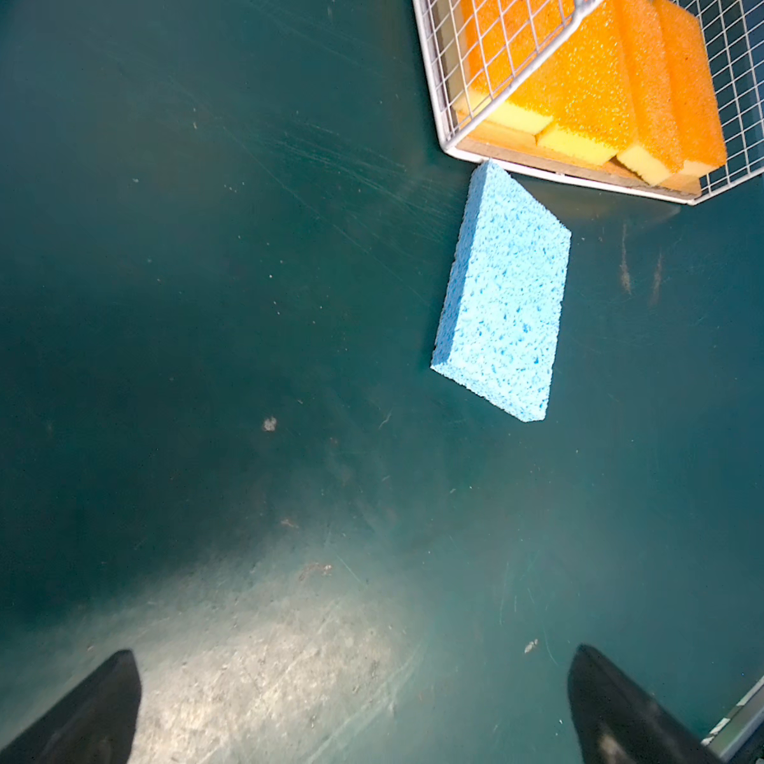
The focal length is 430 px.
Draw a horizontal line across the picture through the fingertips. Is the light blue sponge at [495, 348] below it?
Nope.
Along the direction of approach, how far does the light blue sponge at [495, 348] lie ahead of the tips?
Roughly 6.1 in.
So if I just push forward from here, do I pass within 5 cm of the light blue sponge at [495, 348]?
Nope.
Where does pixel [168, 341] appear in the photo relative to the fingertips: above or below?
Above.
